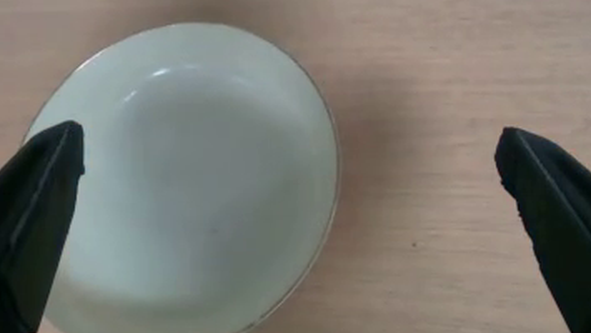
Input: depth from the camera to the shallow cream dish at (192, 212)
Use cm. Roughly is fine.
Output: ~22 cm
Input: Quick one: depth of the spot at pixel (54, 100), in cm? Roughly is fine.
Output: ~24 cm
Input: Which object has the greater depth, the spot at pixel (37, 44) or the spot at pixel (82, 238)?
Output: the spot at pixel (37, 44)
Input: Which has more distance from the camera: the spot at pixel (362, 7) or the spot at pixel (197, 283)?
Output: the spot at pixel (362, 7)
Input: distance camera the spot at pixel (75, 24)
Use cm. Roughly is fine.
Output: ~27 cm
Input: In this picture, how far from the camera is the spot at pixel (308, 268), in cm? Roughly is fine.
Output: ~20 cm
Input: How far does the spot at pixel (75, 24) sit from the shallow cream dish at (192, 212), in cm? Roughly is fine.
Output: ~12 cm
